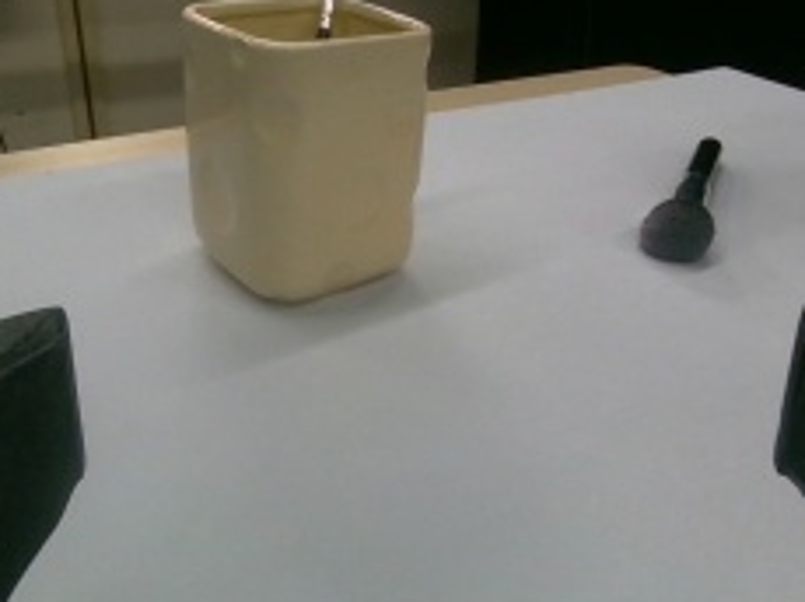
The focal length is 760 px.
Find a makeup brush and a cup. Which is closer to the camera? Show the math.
Makeup brush: at (684, 211), depth ≈ 36.5 cm
Cup: at (309, 145), depth ≈ 27.9 cm
Depths: 27.9 < 36.5
Closer: cup
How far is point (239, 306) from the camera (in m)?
0.32
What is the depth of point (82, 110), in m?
1.49
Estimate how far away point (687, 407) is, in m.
0.27
